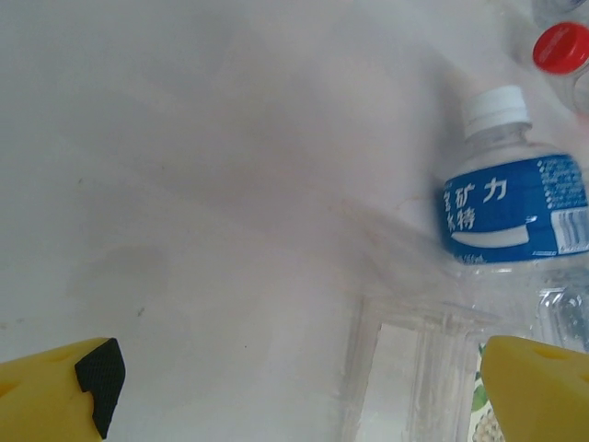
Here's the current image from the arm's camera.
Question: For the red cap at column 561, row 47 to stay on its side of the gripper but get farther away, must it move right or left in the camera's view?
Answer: Right

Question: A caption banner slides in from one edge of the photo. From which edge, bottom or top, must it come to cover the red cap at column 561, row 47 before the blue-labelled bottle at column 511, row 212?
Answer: Top

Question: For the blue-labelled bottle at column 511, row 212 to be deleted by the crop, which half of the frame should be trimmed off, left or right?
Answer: Right

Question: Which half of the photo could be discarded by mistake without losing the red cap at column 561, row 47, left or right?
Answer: Left

